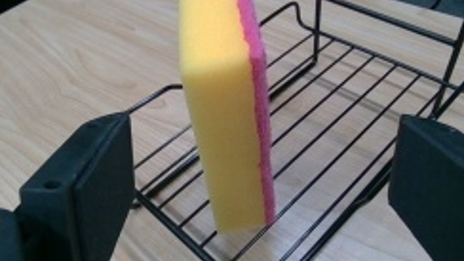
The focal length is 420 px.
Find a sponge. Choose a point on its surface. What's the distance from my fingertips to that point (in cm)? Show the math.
Where the fingertips would meet: at (262, 151), depth ≈ 11.2 cm
Sponge: at (221, 100), depth ≈ 14.6 cm
Ahead = object depth - fingertip depth = 14.6 - 11.2 = 3.4 cm
Right of the fingertips ≈ -1.2 cm
Down from the fingertips ≈ -1.6 cm
Total distance = √(ahead² + right² + down²) = √(3.4² + (-1.2)² + (-1.6)²) = 3.9 cm
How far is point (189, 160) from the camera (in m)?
0.30
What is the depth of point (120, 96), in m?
0.36
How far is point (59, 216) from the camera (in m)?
0.07
